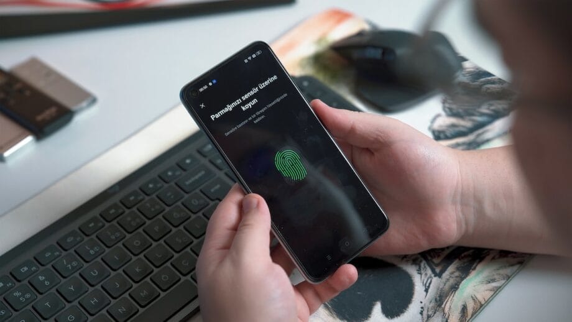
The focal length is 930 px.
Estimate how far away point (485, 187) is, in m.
0.69
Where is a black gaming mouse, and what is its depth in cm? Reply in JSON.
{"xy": [399, 66], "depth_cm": 76.5}
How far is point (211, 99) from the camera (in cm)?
64.4
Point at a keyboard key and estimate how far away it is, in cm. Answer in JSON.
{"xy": [194, 178], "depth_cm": 70.1}
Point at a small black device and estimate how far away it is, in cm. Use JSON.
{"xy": [285, 159], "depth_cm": 64.9}
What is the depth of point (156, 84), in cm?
80.0
